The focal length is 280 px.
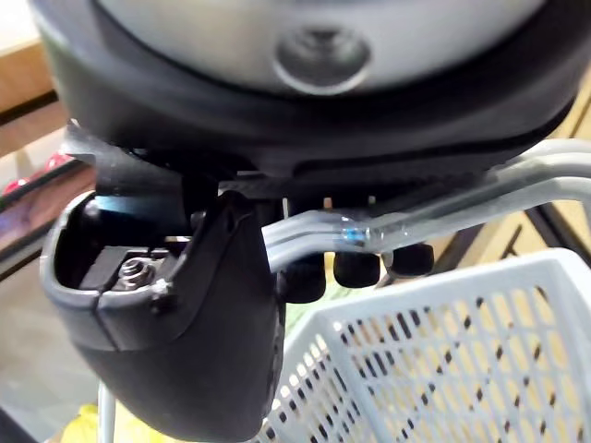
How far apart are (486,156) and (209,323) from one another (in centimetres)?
7.2

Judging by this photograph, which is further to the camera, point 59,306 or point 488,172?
point 488,172

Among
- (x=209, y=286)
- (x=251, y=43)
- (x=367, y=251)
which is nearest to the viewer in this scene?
(x=251, y=43)

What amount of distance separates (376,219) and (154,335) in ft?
0.23

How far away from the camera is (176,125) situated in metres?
0.05

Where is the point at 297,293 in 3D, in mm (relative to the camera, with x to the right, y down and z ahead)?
(-1, 27, 113)

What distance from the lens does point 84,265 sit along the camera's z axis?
2.50 inches

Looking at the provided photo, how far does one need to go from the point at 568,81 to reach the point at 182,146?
0.236ft

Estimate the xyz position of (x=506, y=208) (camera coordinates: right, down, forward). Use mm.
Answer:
(60, -5, 82)

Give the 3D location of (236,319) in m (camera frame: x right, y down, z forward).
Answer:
(-0.017, 0.024, 0.072)

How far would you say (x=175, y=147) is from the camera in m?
0.06

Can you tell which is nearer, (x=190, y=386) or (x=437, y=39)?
(x=437, y=39)

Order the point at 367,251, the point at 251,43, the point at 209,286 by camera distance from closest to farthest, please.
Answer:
the point at 251,43
the point at 209,286
the point at 367,251

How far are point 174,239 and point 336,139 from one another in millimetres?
42

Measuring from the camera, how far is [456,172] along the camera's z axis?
0.221 feet

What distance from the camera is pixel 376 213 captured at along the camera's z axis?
9.4 cm

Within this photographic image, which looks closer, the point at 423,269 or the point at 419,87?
the point at 419,87

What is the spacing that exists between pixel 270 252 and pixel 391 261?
0.06 meters

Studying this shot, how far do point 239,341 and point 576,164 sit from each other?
0.346 ft

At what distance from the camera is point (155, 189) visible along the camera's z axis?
0.201ft

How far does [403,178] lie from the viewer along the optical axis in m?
0.07

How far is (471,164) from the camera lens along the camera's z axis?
64 mm

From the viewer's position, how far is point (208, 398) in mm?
70
